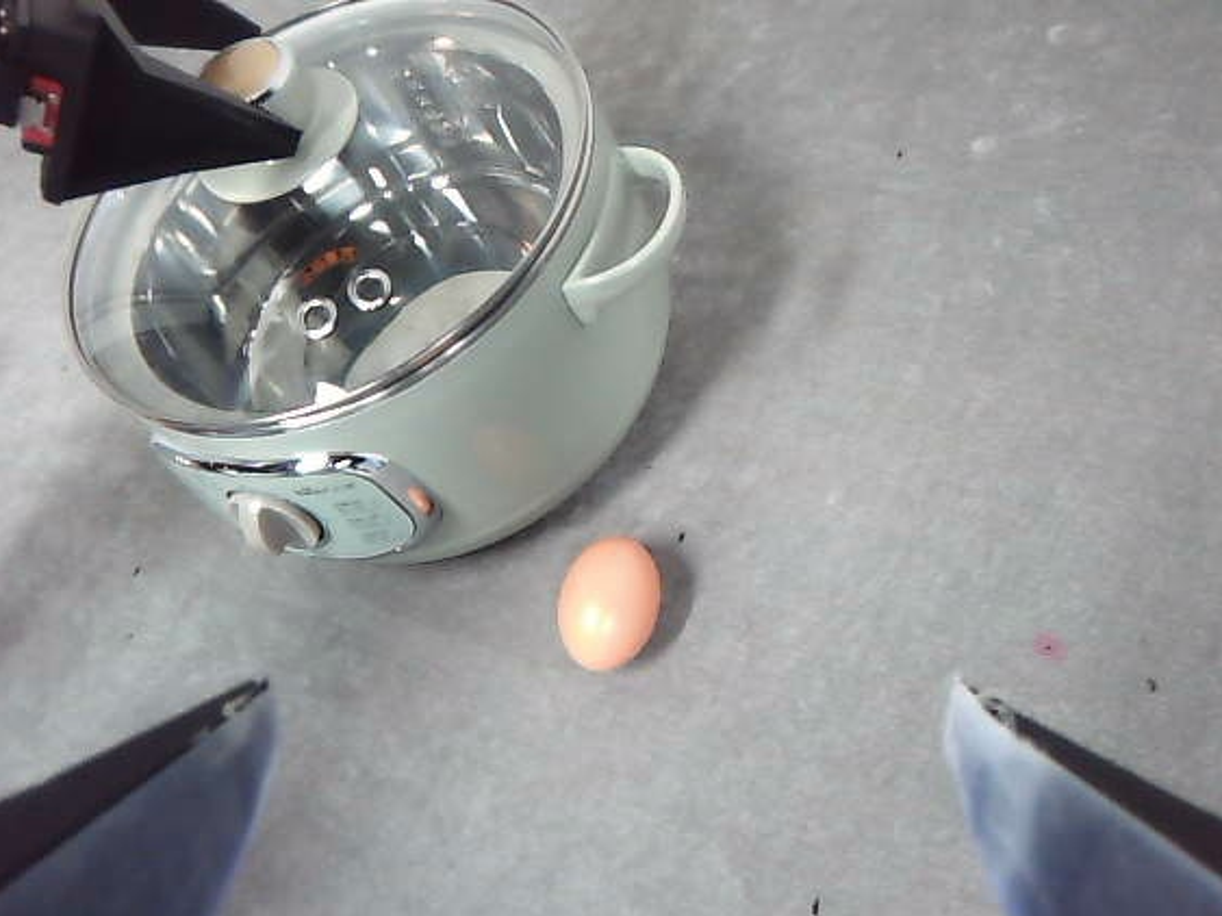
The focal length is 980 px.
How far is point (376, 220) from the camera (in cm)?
47.7
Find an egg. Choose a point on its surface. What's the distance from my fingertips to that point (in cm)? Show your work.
Where the fingertips would meet: pixel (632, 706), depth ≈ 13.4 cm
Egg: pixel (611, 606), depth ≈ 39.8 cm
Forward = object depth − fingertip depth = 39.8 − 13.4 = 26.4 cm
Right of the fingertips ≈ -0.9 cm
Down from the fingertips ≈ 1.0 cm
Total distance = √(forward² + right² + down²) = √(26.4² + (-0.9)² + 1.0²) = 26.4 cm
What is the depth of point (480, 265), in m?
0.499
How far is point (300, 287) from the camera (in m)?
0.481
